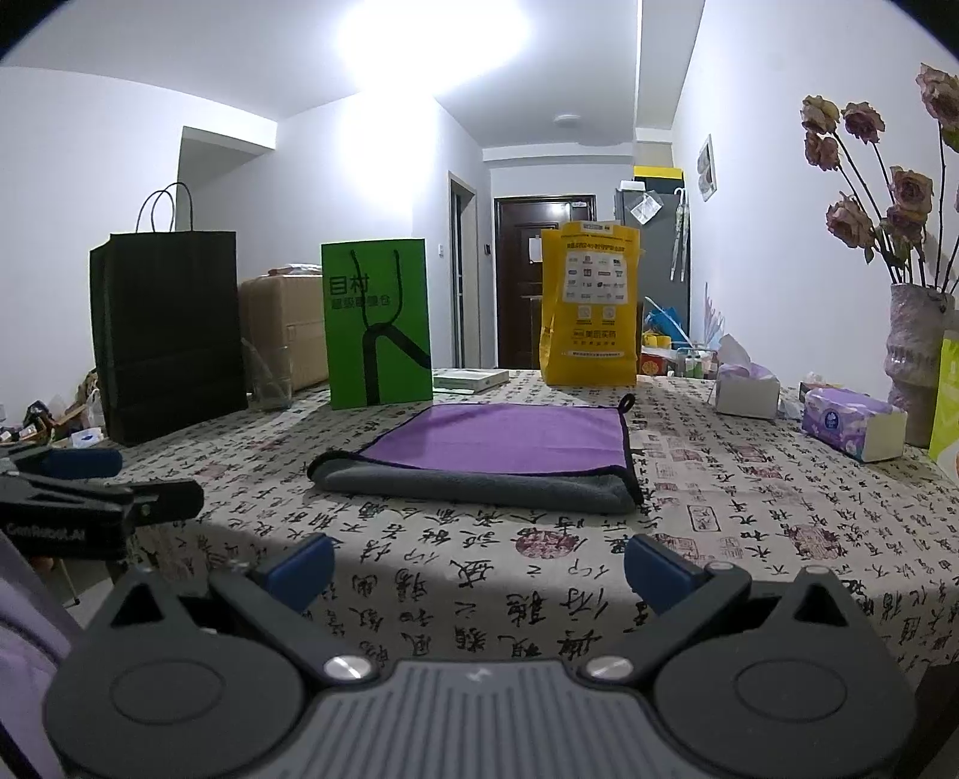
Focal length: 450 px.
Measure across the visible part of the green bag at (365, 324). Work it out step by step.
Real size ≈ 16.8 cm
Endpoints: (325, 326), (428, 321)
Apparent size = √((428 - 325)² + (326 - 321)²) = 103 px
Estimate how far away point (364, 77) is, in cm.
252.4
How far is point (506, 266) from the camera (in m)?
4.987
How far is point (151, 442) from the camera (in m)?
0.540
